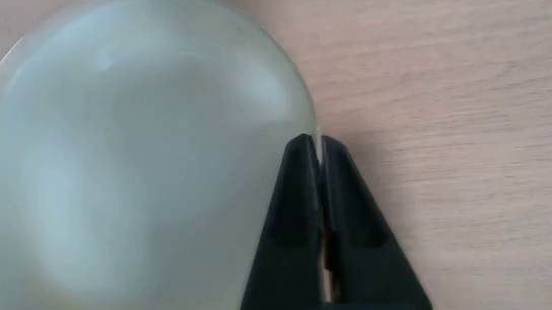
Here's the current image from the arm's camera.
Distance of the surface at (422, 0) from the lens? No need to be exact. 169 mm
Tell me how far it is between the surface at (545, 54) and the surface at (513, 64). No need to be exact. 15 mm
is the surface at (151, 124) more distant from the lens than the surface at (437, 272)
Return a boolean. true
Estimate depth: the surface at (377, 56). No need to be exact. 166 mm
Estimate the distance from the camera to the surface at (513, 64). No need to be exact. 153 mm
